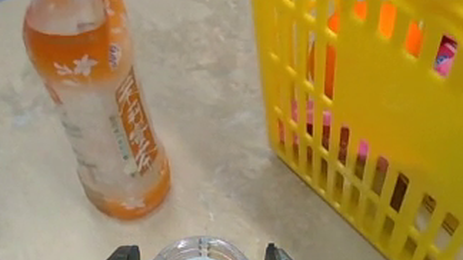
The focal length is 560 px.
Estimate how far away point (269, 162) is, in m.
0.444
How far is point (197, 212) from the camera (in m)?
0.421
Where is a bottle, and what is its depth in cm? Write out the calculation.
Pixel: (75, 27)
Edges: (40, 76), (132, 50)
Size in the image = √((132 − 40)² + (76 − 50)²) = 96 px
True size ≈ 5.0 cm
Distance = focal length × true size / size in the image = 560 × 5.0 / 96 = 29.2 cm
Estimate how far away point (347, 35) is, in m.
0.266
